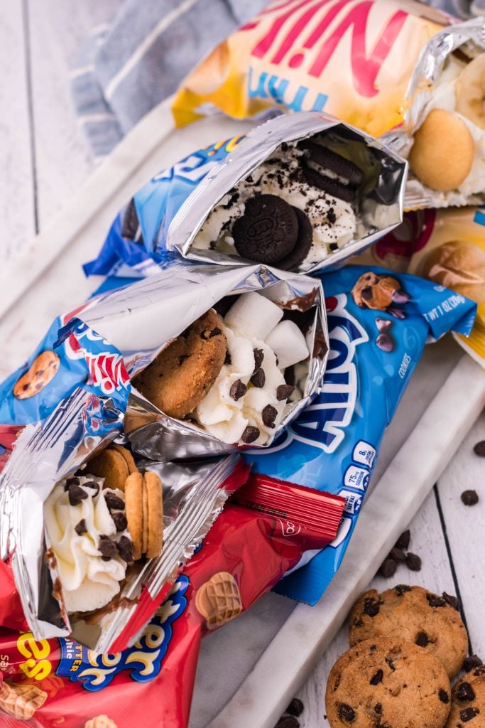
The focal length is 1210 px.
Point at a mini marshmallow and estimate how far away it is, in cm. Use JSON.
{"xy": [253, 315], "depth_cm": 44.2}
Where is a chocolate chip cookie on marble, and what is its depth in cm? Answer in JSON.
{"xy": [412, 622], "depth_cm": 44.7}
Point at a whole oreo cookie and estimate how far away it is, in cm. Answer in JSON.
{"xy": [266, 229], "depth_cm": 46.6}
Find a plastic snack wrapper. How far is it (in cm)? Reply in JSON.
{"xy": [272, 173], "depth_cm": 47.8}
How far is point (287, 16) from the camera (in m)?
0.543
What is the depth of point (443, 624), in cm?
44.7
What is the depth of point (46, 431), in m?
0.415
